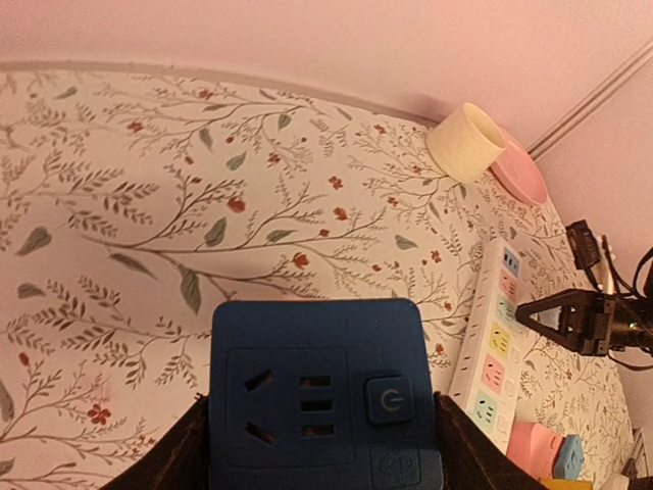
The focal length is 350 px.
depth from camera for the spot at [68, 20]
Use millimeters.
around 254 millimeters
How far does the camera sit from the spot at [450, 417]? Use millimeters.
around 77 millimeters
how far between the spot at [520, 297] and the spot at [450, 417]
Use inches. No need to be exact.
around 15 inches
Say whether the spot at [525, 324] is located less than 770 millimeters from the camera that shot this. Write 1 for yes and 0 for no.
1
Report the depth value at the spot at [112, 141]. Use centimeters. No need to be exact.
around 27 centimeters
